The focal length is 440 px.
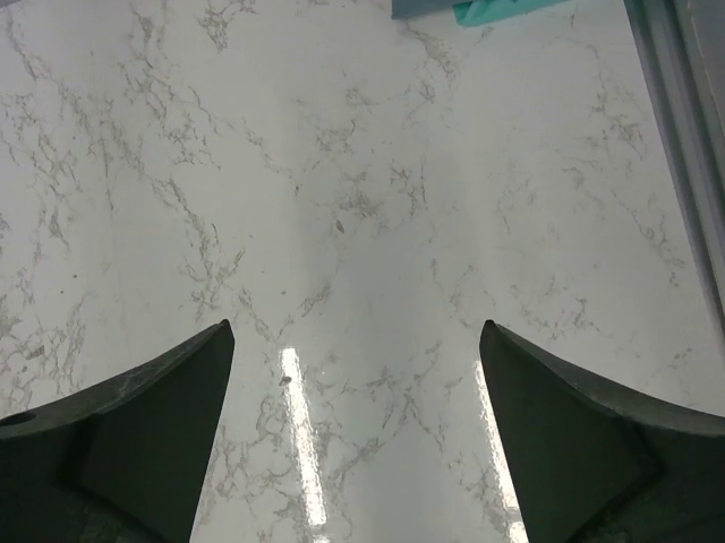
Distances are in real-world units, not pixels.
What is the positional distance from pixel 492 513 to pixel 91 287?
440mm

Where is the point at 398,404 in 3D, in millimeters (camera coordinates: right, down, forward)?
(33, 115, 385)

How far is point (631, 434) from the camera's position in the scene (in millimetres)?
67

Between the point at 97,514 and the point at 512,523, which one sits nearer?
the point at 97,514

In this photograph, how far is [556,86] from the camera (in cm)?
37.8

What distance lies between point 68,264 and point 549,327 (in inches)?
18.91

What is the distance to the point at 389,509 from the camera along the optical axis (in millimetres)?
380

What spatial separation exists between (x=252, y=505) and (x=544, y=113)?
1.433 ft

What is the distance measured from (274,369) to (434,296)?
161mm

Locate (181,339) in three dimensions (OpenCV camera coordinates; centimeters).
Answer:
(-17.5, 6.6, 43.2)

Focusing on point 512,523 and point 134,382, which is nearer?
point 134,382

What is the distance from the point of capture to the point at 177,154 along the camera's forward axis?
0.45 meters

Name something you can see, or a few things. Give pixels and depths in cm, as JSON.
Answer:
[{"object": "grey metal rail", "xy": [680, 125], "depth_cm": 36.0}]

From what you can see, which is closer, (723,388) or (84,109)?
(723,388)

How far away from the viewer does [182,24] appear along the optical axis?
459 mm

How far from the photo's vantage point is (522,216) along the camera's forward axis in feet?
1.23

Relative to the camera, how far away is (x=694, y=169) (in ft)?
1.17

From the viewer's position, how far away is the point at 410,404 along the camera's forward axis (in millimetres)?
383
